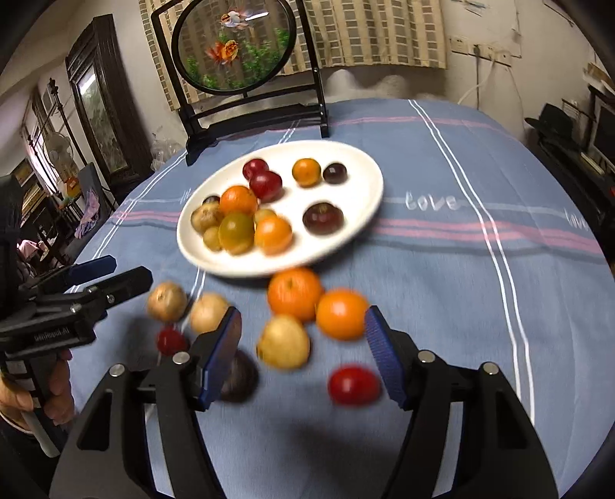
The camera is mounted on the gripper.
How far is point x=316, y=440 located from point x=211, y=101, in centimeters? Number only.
144.4
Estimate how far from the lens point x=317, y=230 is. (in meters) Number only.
0.228
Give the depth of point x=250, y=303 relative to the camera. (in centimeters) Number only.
20.6
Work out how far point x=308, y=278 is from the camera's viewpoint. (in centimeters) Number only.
17.7
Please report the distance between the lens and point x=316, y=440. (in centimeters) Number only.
11.8
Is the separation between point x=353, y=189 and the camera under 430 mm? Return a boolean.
True
